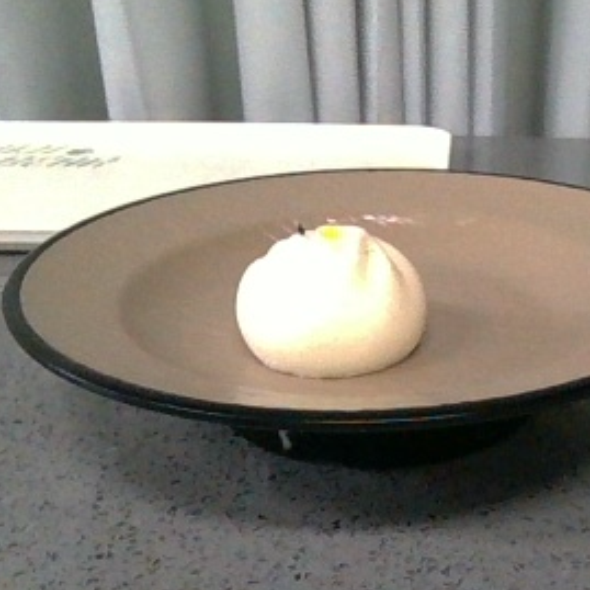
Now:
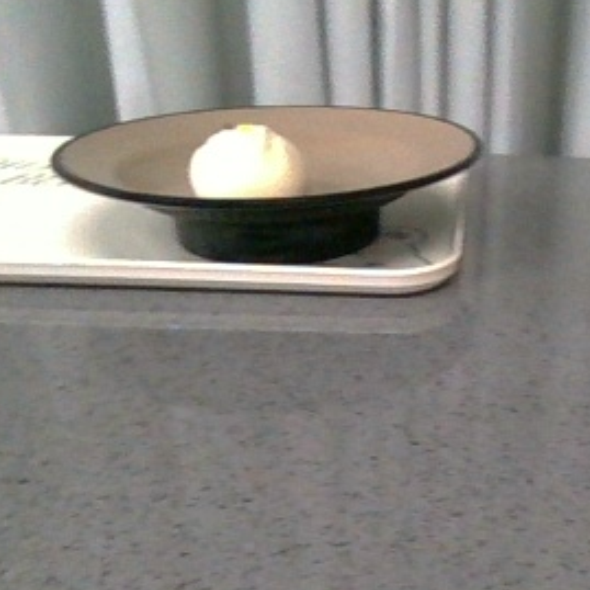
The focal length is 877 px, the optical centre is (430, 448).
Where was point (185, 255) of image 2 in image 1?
hidden
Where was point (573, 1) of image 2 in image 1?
out of view
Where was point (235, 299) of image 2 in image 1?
hidden
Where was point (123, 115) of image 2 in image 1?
[110, 94]
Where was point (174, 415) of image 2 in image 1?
hidden
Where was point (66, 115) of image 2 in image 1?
[55, 104]
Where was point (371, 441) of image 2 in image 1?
hidden
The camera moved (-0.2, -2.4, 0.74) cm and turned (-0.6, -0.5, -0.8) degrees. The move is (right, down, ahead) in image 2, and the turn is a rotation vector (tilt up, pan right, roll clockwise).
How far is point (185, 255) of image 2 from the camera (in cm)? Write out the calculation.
Same point in image 1: hidden, so can't triangulate
Depth by eye ~ 45.9 cm
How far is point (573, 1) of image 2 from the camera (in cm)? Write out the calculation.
Same point in image 1: out of view, so can't triangulate
Depth by eye ~ 63.6 cm
